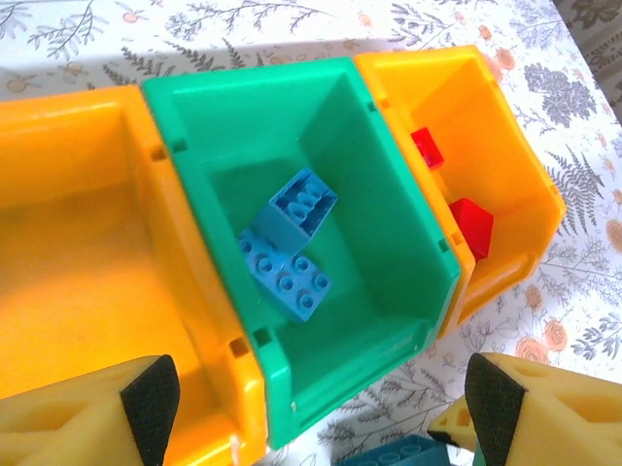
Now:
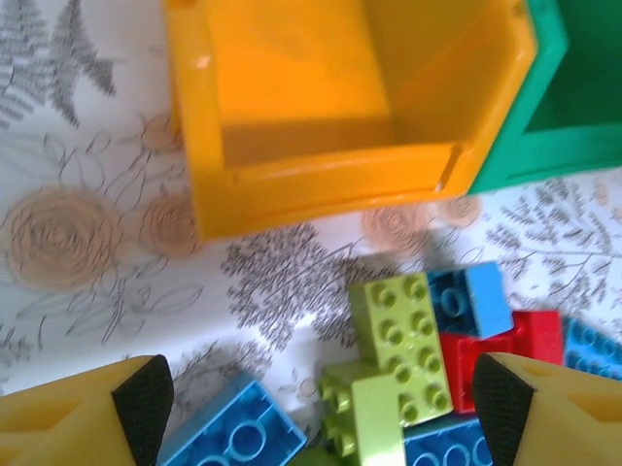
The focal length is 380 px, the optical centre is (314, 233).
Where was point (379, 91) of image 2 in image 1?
[184, 342]
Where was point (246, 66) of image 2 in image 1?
[34, 374]
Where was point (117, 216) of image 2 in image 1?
out of view
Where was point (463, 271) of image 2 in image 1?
out of view
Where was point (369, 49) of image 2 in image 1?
[169, 303]
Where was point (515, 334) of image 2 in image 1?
out of view
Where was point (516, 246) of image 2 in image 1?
[350, 436]
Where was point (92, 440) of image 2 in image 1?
on the gripper
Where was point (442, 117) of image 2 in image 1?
[223, 395]
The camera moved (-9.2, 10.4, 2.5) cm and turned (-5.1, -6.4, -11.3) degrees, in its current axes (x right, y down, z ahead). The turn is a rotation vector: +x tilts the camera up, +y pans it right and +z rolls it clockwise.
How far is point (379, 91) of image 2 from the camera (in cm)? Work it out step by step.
Same point in image 1: (184, 342)
Lens distortion: small
With the camera's turn undone = (184, 342) rotated by (5.1, 6.4, 11.3) degrees = (217, 282)
Parallax in y = 282 - 91 = 191 px
Pixels from centre = 282 - 233 = 49 px
Depth = (focal length * move down - pixels from centre * move ahead) / parallax = (380 * 10.4 - 49 * 2.5) / 191 = (3952 - 122.5) / 191 = 3829.5 / 191 = 20.0 cm
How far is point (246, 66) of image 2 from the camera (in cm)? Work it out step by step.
Same point in image 1: (34, 374)
Lens distortion: small
With the camera's turn undone = (34, 374) rotated by (5.1, 6.4, 11.3) degrees = (83, 280)
Parallax in y = 280 - 66 = 214 px
Pixels from centre = 280 - 233 = 47 px
Depth = (focal length * move down - pixels from centre * move ahead) / parallax = (380 * 10.4 - 47 * 2.5) / 214 = (3952 - 117.5) / 214 = 3834.5 / 214 = 17.9 cm
